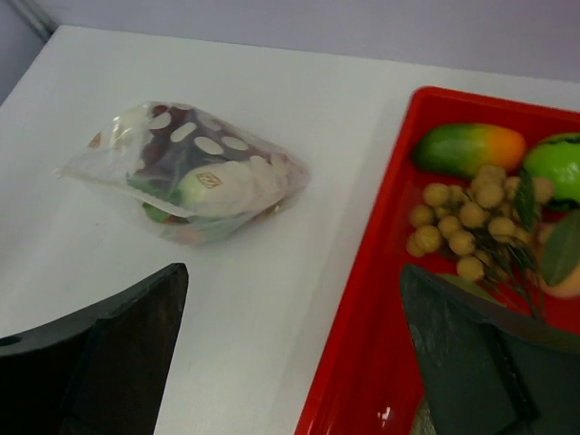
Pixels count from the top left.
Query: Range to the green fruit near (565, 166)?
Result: About 14 inches.
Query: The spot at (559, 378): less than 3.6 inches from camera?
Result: Yes.
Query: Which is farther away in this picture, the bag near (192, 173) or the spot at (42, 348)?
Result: The bag near (192, 173).
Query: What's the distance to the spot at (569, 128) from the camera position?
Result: About 15 inches.
